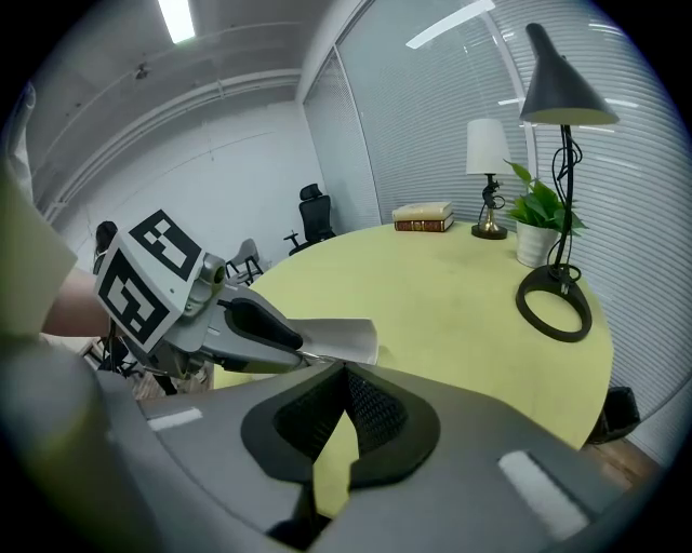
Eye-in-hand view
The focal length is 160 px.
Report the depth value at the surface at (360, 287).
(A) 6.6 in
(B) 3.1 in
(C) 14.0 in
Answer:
C
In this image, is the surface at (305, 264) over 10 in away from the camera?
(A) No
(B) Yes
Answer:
B
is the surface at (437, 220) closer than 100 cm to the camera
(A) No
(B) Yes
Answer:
B
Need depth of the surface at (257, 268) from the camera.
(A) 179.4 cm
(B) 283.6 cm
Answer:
A
